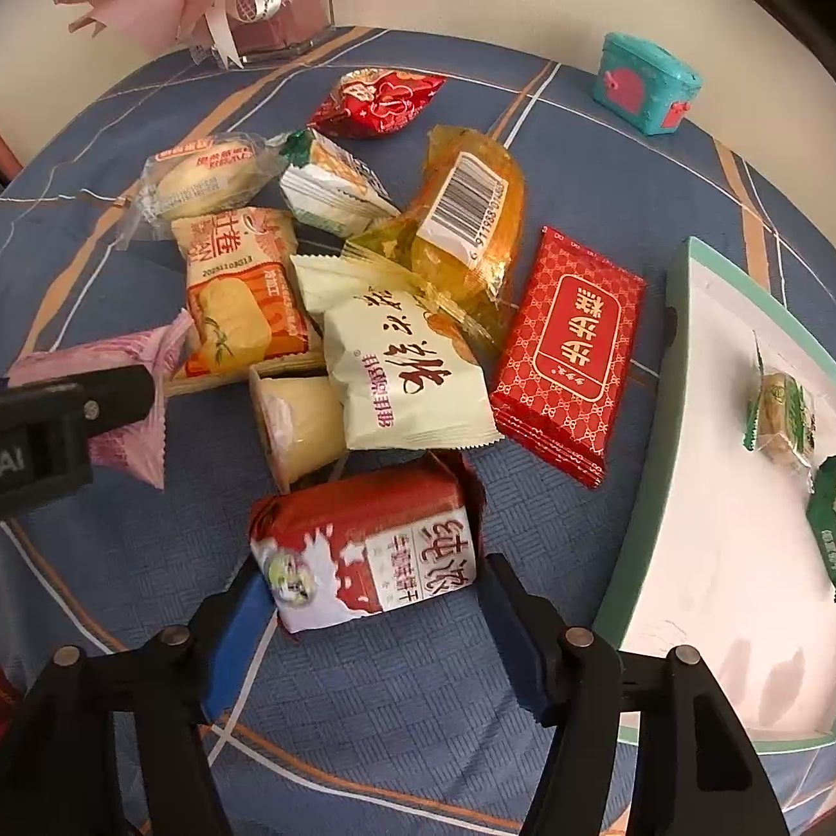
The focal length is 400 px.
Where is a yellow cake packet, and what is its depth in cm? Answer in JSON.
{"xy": [467, 213], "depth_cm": 12.2}
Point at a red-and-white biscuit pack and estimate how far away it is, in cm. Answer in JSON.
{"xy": [365, 547], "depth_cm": 10.5}
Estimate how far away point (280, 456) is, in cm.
11.7
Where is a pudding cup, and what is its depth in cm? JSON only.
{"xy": [295, 424], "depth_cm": 11.9}
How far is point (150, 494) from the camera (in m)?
0.150
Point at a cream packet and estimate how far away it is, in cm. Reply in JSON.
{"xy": [403, 373], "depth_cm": 11.6}
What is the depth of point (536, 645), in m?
0.071
